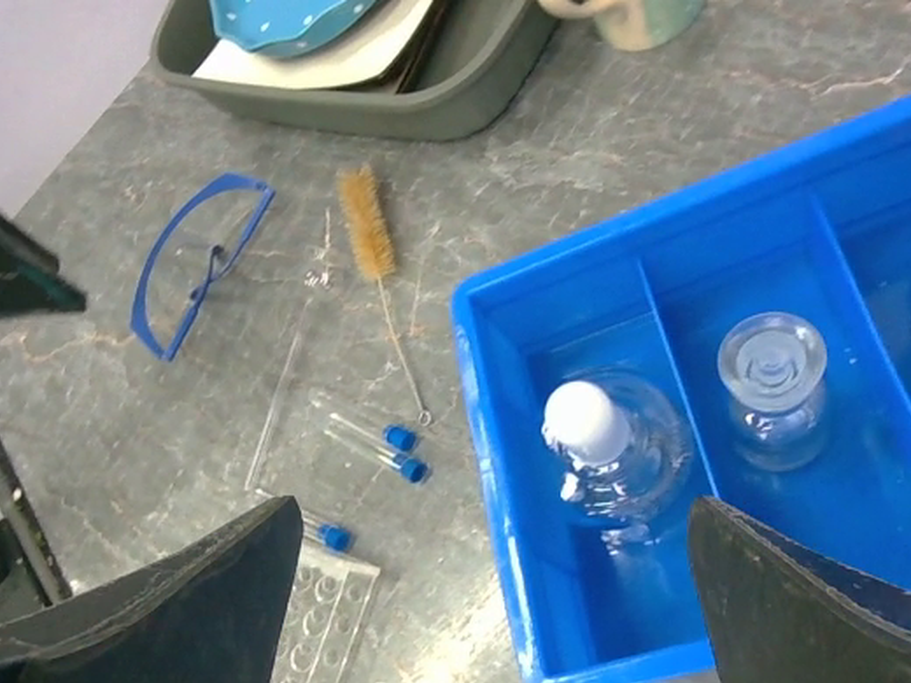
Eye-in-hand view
Query: If the gripper swept sideways toward the tan bristle brush at pixel (x=374, y=253), which of its sides, right or left, would the gripper reach last, as seen from the camera?
a: right
b: left
Result: b
Query: Turning the photo 90 degrees so its right edge becomes the bottom, would the tan bristle brush at pixel (x=374, y=253) be above or below the gripper?
a: below
b: above
Result: b
Query: To slide the blue bin at pixel (x=813, y=232) toward the centre of the photo, which side of it should I push, left or right?
a: left
b: right
Result: b
Query: Should a rope on the blue bin at pixel (x=813, y=232) be pulled leftwards to centre it in the frame?
a: yes
b: no
Result: a
